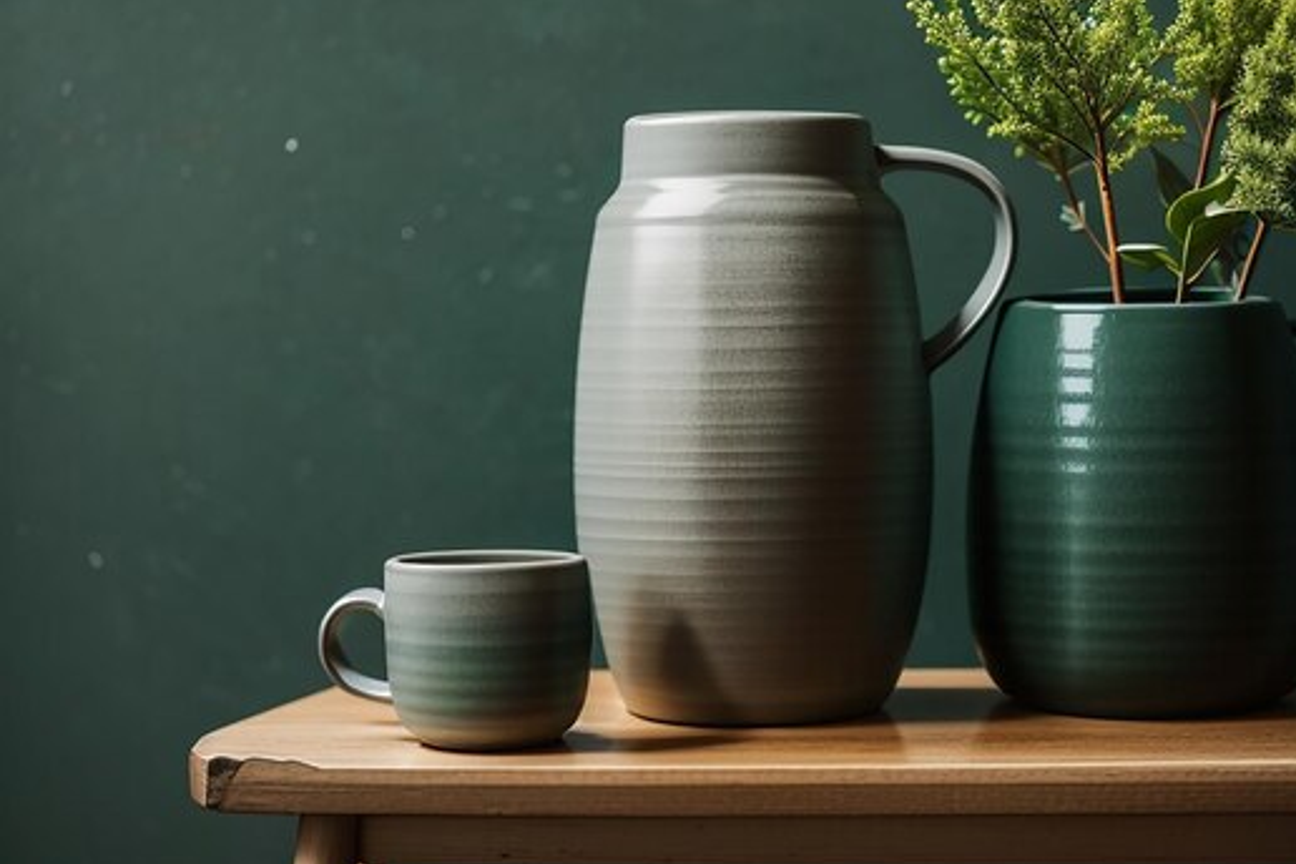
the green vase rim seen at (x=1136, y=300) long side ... 0.4 ft.
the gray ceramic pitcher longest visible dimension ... 0.9 ft.
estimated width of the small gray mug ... 0.4 ft.
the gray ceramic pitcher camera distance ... 4.3 ft.
